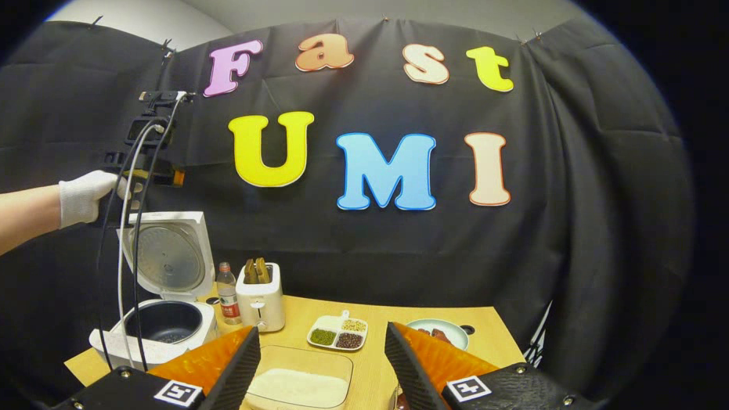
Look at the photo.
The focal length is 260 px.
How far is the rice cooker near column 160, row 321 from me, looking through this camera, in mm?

394 mm

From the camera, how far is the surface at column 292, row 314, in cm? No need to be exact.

70 cm

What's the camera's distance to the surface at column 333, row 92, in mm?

843 mm

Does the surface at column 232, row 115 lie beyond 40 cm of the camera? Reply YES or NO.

YES

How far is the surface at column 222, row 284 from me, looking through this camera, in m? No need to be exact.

0.57 m

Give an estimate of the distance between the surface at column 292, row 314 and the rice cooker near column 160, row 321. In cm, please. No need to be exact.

41 cm

